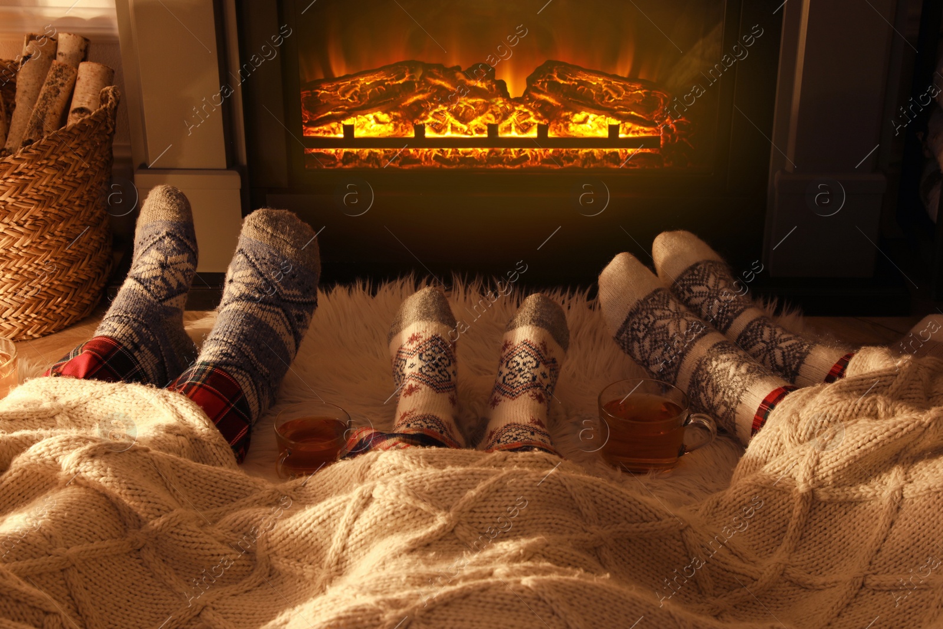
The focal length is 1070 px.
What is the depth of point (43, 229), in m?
1.351
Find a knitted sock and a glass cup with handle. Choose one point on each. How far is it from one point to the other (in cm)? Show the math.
Knitted sock: pixel (257, 323), depth ≈ 110.2 cm
Glass cup with handle: pixel (650, 424), depth ≈ 99.8 cm
Offset in the image plane ≈ 39.8 cm
Depth offset = 110.2 - 99.8 = 10.4 cm
Distance = sqrt(offset in the image plane^2 + depth offset^2) = sqrt(39.8^2 + 10.4^2) = 41.1 cm
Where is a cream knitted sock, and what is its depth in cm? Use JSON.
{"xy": [740, 312], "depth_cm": 117.7}
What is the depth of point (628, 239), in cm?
153.1
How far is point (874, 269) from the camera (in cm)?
149.6
